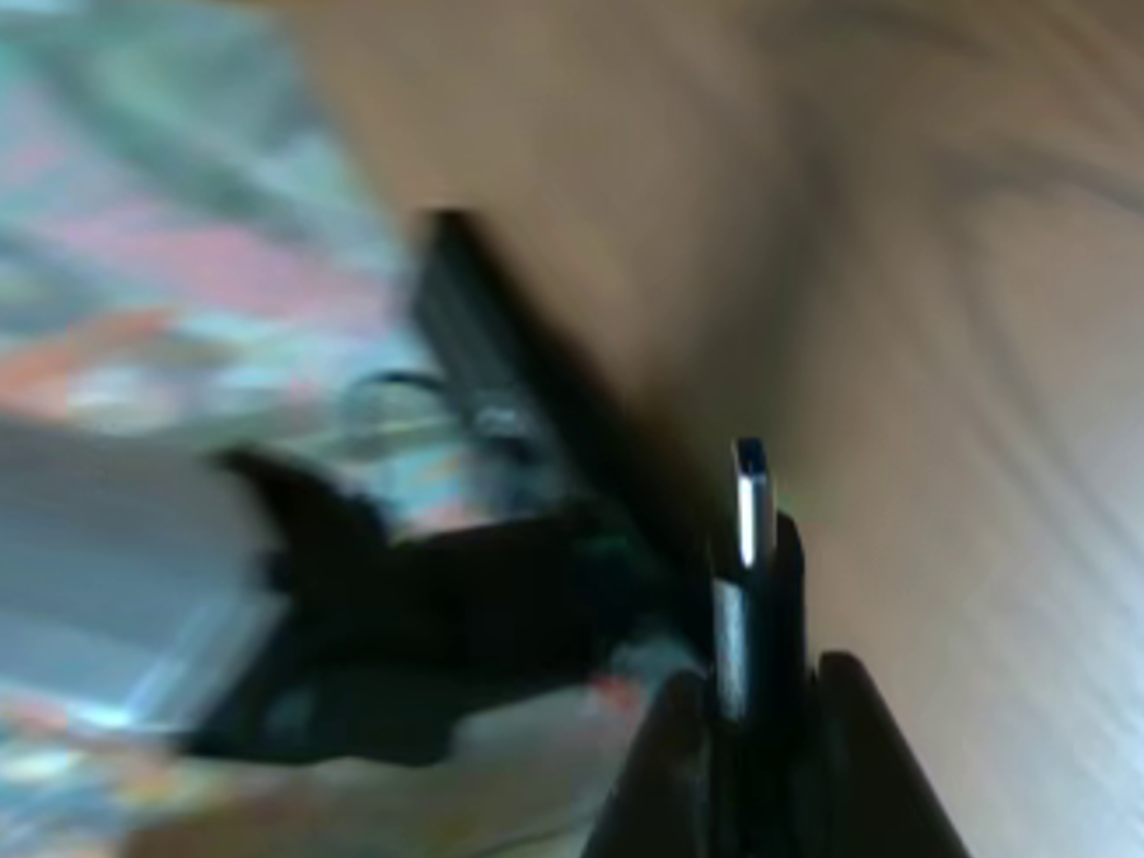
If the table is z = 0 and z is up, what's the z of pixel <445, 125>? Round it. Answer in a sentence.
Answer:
Pixel <445, 125> is 0 cm above the table.
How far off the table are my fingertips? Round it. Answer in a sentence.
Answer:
To bring its tips level with the table, the hand must descend 18 cm.
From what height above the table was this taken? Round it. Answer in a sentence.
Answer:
The lens's height over the table is 24 cm.
